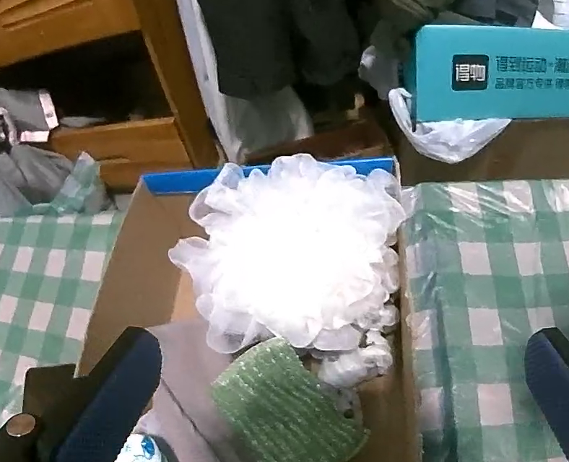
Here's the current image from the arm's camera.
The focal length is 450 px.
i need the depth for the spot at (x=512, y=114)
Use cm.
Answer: approximately 54.2 centimeters
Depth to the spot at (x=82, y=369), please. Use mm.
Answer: approximately 283 millimeters
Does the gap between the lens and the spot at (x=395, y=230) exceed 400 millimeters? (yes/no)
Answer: no
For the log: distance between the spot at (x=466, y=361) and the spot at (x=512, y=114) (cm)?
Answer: approximately 38.8 centimeters
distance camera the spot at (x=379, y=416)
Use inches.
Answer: approximately 12.6 inches
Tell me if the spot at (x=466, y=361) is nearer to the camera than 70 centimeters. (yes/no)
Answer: yes
